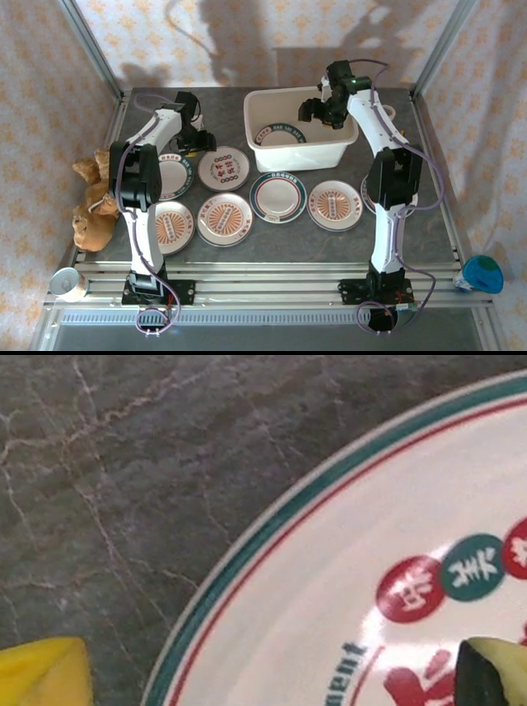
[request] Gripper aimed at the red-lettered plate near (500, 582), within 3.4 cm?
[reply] No
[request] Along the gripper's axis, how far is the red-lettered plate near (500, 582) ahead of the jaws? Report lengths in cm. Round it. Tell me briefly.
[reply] Still 4 cm.
